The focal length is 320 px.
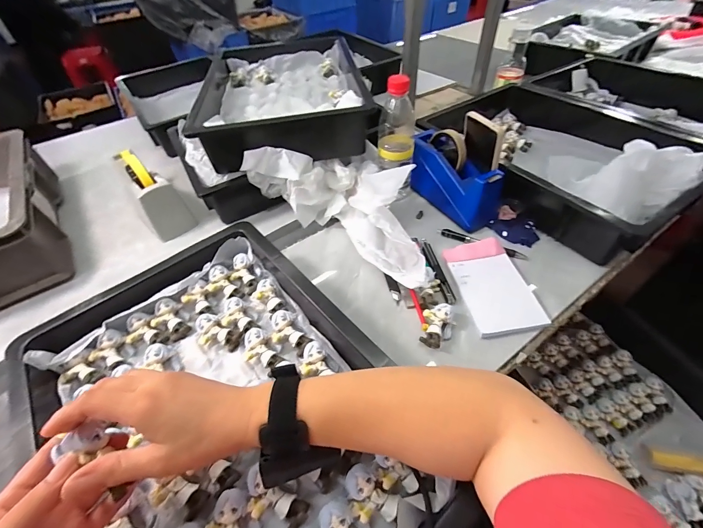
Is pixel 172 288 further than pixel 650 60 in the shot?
No

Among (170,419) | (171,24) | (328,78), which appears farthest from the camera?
(171,24)

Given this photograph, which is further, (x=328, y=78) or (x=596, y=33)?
(x=596, y=33)

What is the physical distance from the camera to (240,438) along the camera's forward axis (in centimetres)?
22.8

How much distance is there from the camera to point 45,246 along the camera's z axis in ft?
1.799

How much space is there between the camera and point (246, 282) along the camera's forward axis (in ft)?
1.499

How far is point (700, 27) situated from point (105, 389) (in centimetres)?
178.5

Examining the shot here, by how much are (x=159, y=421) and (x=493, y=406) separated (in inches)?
9.15

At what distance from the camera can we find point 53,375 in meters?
0.386

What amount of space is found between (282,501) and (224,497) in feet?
0.170

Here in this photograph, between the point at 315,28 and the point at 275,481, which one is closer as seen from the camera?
the point at 275,481

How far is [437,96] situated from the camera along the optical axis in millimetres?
897

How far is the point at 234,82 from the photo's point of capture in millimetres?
735

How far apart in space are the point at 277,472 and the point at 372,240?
33.4 cm

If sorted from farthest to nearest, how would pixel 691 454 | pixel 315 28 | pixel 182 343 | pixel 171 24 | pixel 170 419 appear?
pixel 315 28, pixel 171 24, pixel 691 454, pixel 182 343, pixel 170 419

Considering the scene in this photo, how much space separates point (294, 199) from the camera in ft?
1.735

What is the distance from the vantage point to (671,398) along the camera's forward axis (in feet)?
1.852

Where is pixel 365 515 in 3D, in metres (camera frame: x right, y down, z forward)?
(0.012, 0.214, 0.268)

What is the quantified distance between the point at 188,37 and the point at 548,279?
89.08 inches

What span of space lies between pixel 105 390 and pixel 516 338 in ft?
1.413

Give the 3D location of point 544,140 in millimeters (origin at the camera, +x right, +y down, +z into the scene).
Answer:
(416, -267, 680)

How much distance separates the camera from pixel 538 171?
0.606 meters

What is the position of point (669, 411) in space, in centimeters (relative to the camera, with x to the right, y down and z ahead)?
(55.6, 25.8, 55.2)
